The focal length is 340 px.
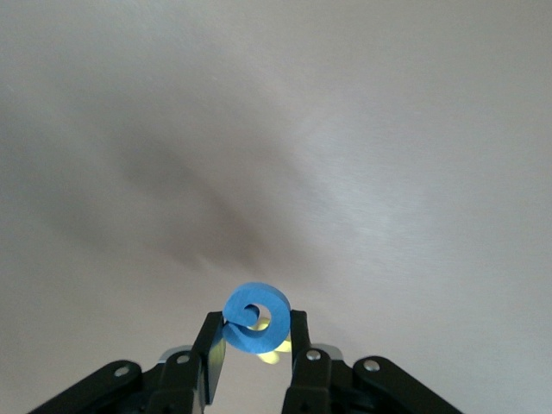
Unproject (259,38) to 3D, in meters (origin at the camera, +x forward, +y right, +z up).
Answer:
(0.206, -0.012, 0.106)

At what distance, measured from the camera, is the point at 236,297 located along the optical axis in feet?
0.507

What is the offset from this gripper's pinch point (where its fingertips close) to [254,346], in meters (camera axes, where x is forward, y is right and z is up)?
(-0.007, -0.001, -0.005)

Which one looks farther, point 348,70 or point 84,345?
point 84,345

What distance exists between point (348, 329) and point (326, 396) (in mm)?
151

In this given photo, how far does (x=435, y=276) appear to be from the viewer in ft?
0.742

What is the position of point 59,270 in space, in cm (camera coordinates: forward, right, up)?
(22.7, -14.9, -4.3)

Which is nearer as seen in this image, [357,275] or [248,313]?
[248,313]

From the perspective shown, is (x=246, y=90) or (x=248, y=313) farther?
(x=246, y=90)

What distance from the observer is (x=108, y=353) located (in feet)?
0.769

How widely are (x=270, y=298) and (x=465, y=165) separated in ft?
0.512

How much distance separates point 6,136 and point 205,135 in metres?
0.129

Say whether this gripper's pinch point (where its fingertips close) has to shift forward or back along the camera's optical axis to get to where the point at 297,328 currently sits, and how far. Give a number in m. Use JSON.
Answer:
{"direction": "back", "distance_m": 0.025}

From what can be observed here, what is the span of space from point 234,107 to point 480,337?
0.231m

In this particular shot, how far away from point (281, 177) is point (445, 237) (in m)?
0.117

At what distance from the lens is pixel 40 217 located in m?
0.222

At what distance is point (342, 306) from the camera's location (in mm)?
230

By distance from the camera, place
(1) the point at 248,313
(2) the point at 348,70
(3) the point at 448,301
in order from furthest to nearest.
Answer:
(3) the point at 448,301 > (2) the point at 348,70 > (1) the point at 248,313

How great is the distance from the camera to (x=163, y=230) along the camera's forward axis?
0.731 feet

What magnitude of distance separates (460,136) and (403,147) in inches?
1.47

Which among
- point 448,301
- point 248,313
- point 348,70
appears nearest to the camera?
point 248,313

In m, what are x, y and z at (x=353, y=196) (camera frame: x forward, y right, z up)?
(0.219, 0.049, 0.008)

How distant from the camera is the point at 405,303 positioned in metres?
0.229

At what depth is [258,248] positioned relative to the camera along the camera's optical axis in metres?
0.224

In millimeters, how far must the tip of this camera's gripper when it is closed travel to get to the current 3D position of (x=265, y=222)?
77

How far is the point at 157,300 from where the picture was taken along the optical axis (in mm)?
229

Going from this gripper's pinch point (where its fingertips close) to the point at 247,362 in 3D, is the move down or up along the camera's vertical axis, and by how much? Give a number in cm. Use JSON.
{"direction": "down", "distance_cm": 5.0}
